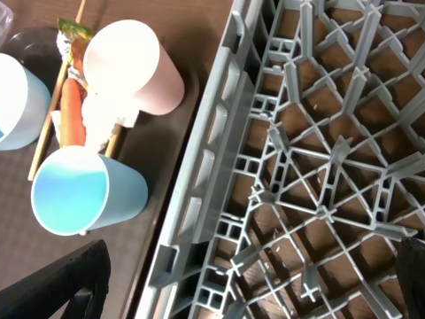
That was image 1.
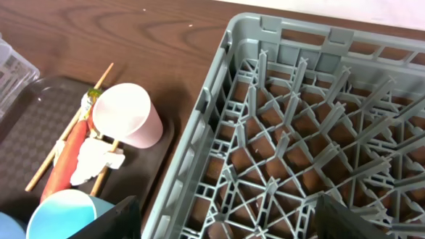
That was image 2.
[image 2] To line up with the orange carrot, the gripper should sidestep left.
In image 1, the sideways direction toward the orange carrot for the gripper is left.
